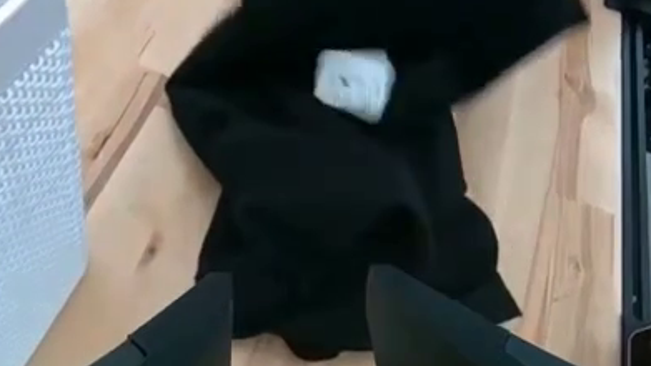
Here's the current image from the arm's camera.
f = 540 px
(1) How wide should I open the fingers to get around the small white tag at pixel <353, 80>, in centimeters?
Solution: 5.3 cm
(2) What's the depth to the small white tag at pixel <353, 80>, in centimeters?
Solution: 37.3 cm
